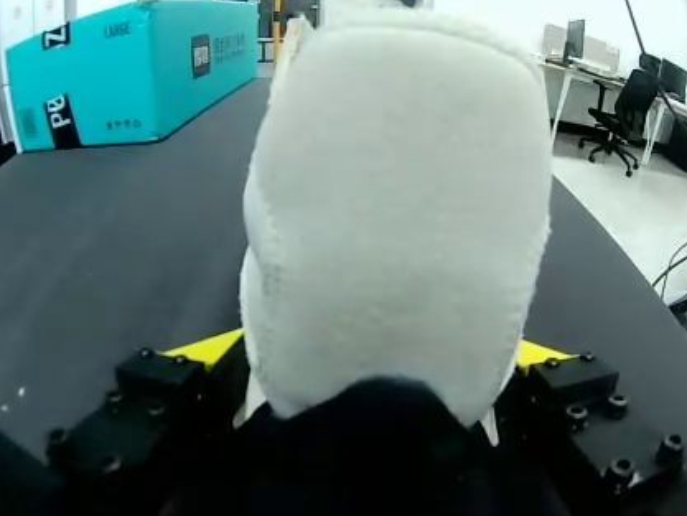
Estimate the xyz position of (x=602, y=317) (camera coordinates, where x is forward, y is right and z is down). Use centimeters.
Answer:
(14.9, 13.8, 3.7)

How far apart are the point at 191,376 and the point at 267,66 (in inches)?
127.87

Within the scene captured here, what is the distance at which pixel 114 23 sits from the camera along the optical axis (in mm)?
235

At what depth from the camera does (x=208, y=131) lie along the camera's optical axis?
351mm

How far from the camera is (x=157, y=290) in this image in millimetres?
160

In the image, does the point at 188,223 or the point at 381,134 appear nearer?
the point at 381,134

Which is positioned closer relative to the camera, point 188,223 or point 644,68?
point 188,223

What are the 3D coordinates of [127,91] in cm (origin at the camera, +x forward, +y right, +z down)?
(28.5, -23.3, -16.6)

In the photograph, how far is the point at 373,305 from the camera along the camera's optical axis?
5.7 centimetres

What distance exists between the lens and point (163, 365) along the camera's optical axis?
0.075 m

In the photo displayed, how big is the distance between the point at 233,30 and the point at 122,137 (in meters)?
0.279

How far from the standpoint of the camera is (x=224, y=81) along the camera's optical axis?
467 mm

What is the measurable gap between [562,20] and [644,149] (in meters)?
1.592

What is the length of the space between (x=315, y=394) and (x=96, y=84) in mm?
402

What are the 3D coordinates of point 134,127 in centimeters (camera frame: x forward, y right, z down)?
(31.2, -23.3, -13.4)

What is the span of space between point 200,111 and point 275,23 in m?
2.160

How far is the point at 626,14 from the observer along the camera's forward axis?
199.2 centimetres

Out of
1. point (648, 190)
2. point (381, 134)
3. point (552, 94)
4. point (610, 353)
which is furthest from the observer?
point (552, 94)

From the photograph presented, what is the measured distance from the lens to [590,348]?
0.133m

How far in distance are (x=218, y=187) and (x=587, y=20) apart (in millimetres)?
3829

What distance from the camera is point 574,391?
0.207 ft

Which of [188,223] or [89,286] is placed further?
[188,223]

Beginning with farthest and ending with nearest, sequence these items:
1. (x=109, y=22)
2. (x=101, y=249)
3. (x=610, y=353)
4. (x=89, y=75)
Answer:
(x=89, y=75) → (x=109, y=22) → (x=101, y=249) → (x=610, y=353)
